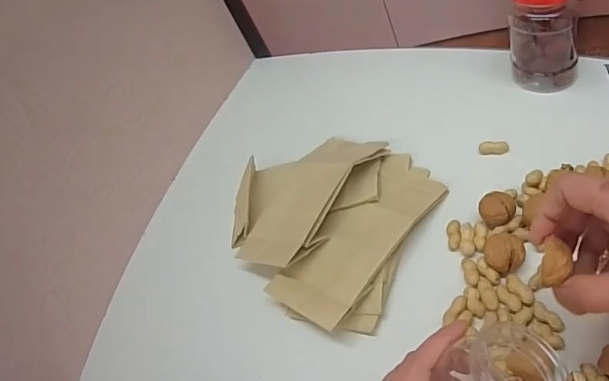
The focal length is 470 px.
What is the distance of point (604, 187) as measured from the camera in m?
0.190

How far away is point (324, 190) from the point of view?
1.546 ft

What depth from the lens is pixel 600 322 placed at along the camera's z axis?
11.53 inches

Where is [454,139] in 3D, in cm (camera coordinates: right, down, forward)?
(15.3, -5.6, 47.5)

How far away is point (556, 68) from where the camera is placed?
0.443 metres

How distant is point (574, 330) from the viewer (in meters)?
0.300

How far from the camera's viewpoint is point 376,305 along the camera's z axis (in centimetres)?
37.7

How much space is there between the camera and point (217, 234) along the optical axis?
509 millimetres

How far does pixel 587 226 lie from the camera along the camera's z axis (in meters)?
0.237

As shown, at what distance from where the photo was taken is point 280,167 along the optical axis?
0.534m
